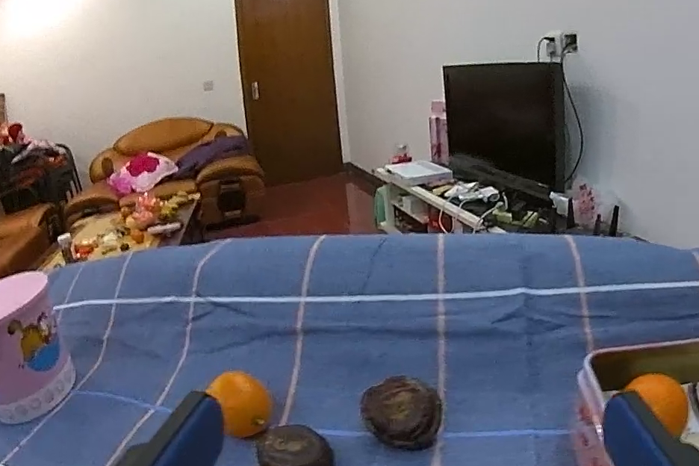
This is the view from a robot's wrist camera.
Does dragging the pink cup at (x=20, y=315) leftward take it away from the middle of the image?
Yes
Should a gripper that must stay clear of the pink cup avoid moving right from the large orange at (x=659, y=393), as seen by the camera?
No
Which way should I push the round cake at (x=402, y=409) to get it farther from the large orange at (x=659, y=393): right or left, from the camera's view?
Left
